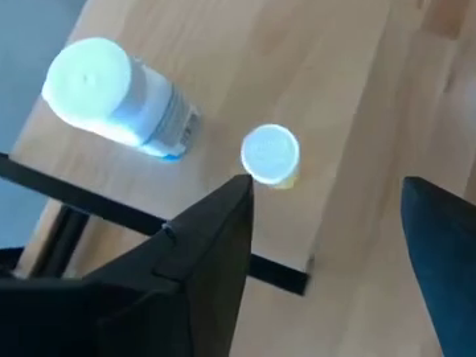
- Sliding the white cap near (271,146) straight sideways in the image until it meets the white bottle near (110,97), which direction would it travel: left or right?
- Left.
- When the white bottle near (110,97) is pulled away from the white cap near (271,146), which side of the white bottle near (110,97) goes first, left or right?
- Left.
